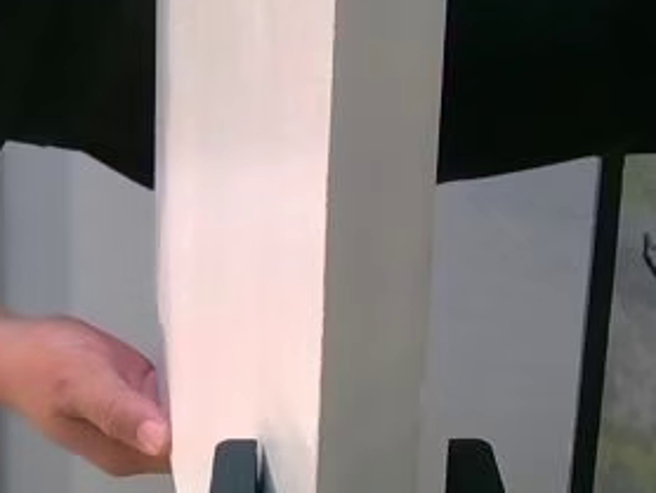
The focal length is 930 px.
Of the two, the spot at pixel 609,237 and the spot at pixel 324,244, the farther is the spot at pixel 609,237.
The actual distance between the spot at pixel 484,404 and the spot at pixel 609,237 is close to 34.3 centimeters.
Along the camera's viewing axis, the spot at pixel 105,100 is 58.1 centimeters out.
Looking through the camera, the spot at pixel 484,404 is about 155.4 centimeters away.
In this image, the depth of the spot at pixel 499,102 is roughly 63.6 centimeters.
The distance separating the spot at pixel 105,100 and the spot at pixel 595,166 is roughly 110.0 centimeters.
